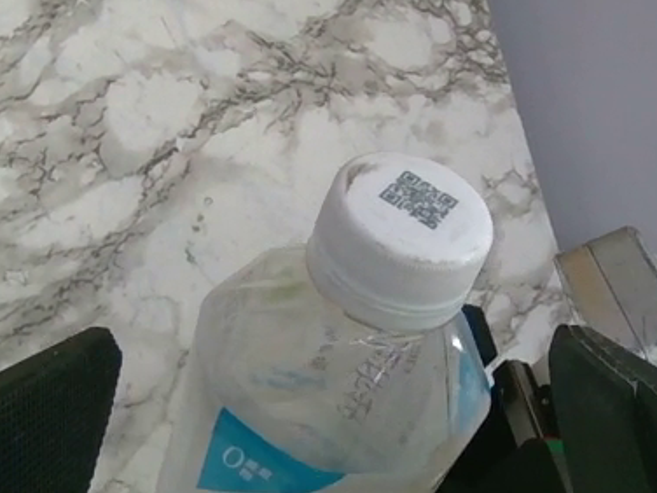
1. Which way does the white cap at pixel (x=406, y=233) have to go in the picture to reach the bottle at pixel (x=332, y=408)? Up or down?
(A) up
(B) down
B
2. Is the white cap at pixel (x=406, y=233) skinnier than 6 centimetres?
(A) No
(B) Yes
B
